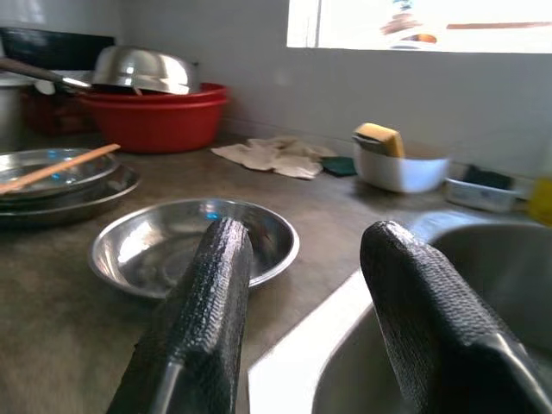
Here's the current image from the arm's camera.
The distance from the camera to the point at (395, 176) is 0.48 meters.
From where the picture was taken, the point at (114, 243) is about 0.29 meters away.
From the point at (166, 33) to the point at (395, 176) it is 0.73 meters.
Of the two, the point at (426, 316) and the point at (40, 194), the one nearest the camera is the point at (426, 316).
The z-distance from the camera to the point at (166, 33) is 0.89 meters.
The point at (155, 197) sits 0.45 meters from the camera.
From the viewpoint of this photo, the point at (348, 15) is 0.78 meters away.
